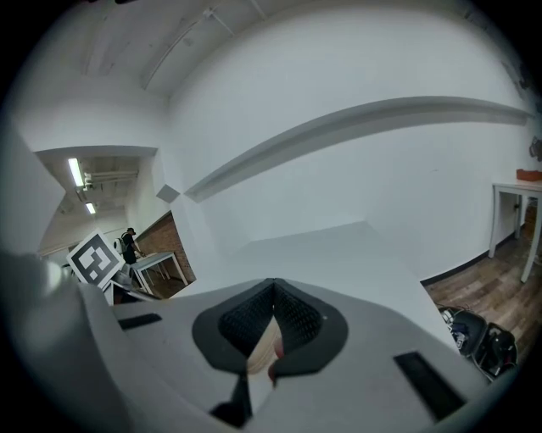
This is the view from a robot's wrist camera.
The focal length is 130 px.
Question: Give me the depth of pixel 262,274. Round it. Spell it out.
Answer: sixty-two centimetres

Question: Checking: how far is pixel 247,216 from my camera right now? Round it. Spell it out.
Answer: one hundred twenty-seven centimetres

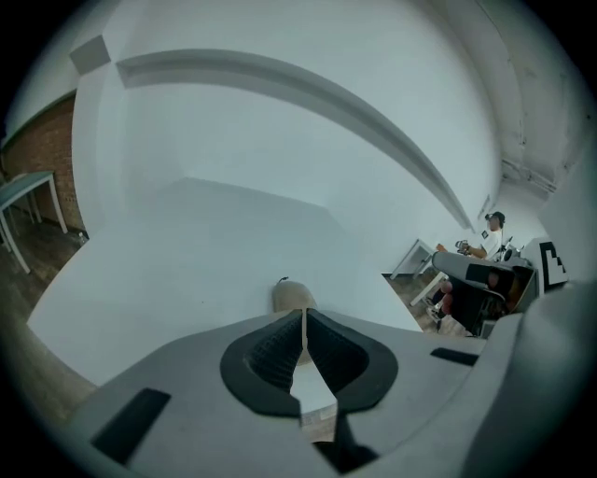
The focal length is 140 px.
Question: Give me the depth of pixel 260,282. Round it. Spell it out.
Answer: thirty-five centimetres

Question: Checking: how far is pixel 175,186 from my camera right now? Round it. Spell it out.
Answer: sixty centimetres

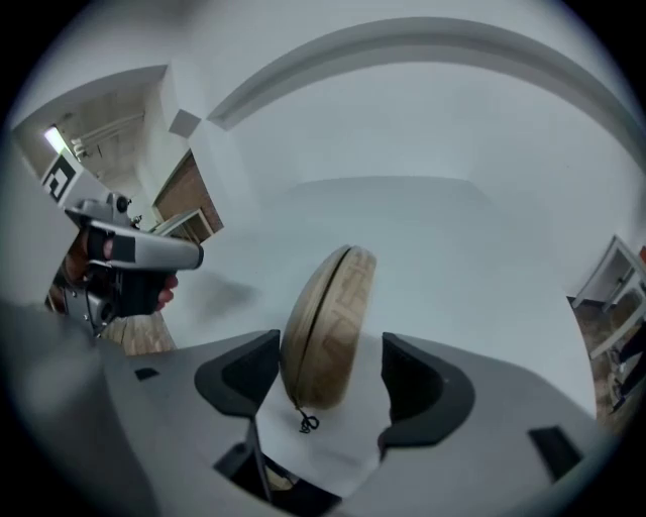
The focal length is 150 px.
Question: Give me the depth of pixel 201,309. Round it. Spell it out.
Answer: twenty-eight centimetres

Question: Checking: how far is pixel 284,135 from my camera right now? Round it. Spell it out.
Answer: eighty-eight centimetres

